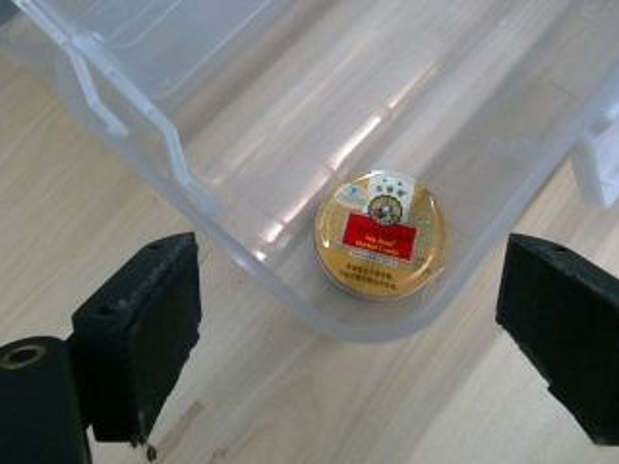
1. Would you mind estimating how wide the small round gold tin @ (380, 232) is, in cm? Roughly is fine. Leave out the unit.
7
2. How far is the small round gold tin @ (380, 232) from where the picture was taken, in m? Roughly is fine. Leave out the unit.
0.22
